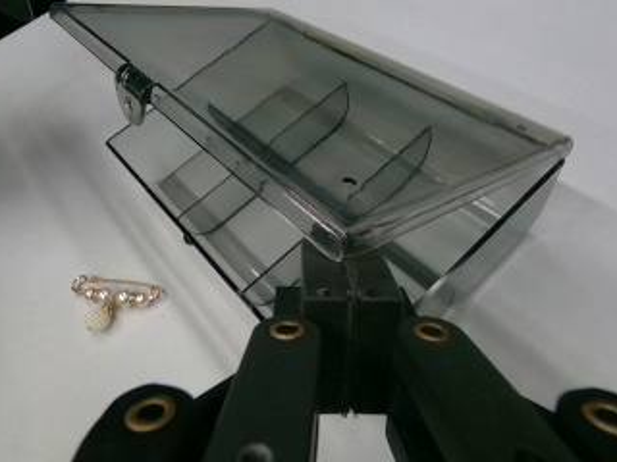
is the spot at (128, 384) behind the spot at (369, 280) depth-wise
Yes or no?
yes
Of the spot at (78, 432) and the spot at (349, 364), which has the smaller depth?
Pretty sure it's the spot at (349, 364).
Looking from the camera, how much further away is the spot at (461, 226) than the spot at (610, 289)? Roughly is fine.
The spot at (461, 226) is farther by 0.03 m.
